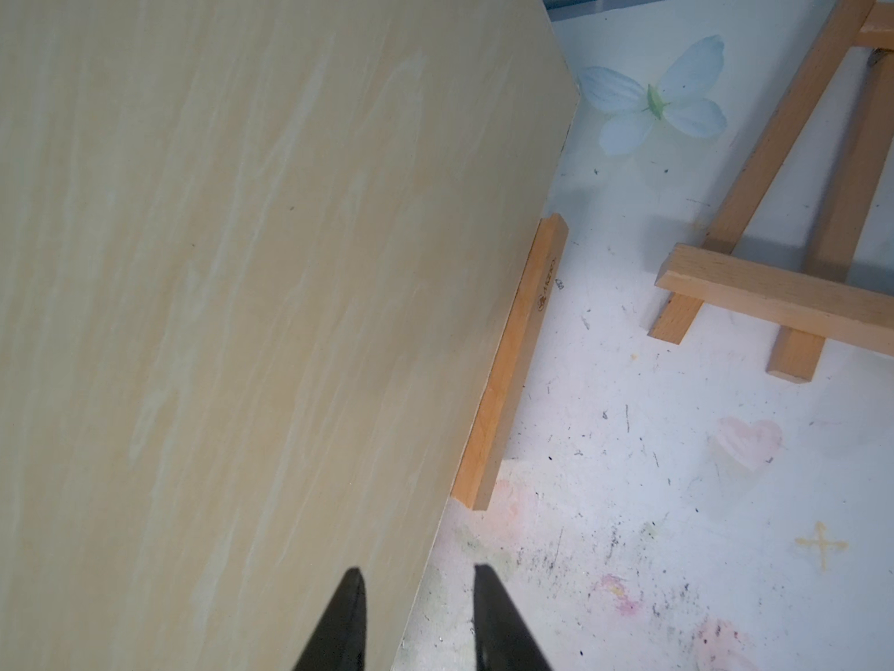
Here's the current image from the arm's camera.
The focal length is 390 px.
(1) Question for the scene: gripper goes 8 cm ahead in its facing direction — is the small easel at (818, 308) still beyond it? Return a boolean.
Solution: True
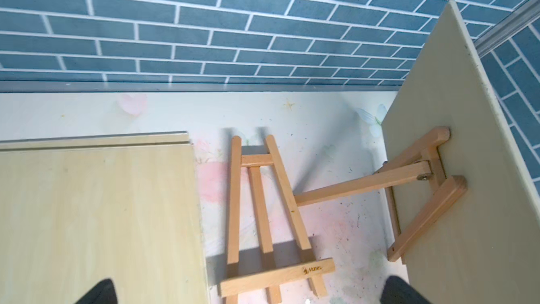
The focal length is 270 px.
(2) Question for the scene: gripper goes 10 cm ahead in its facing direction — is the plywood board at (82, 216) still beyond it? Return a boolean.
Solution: True
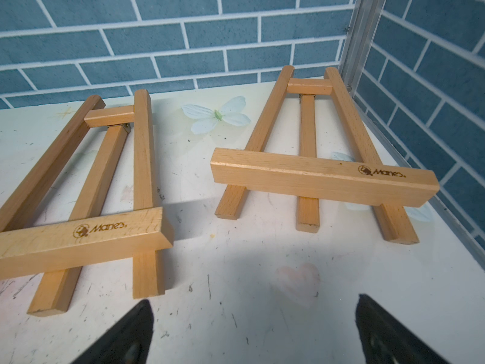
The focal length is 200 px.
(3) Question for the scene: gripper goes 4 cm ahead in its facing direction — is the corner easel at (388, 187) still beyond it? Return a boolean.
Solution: True
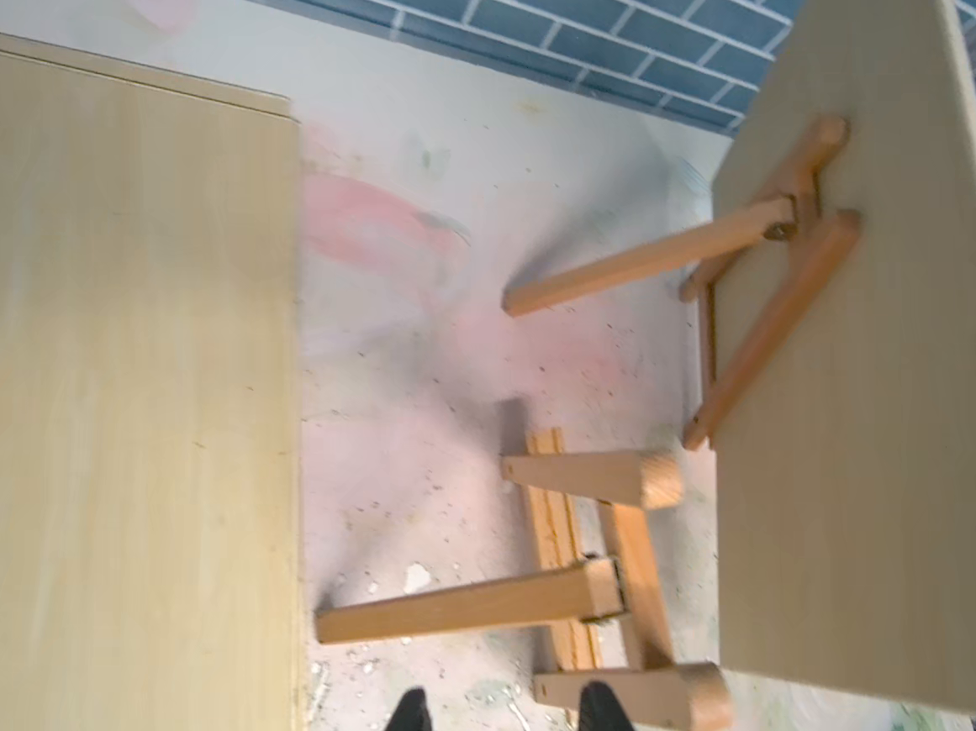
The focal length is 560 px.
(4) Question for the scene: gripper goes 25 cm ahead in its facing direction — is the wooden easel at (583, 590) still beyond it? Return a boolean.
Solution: False
